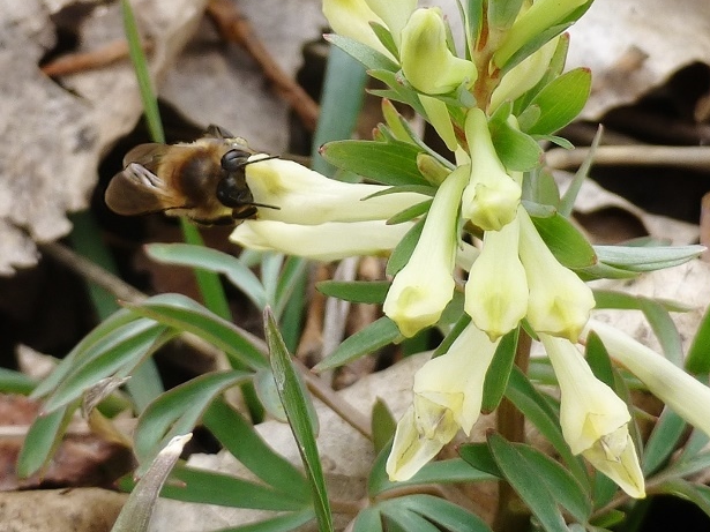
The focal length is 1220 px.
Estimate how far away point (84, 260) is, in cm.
16.5
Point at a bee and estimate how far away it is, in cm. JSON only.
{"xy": [187, 180], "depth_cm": 12.4}
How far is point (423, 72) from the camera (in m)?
0.104
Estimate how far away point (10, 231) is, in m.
0.159
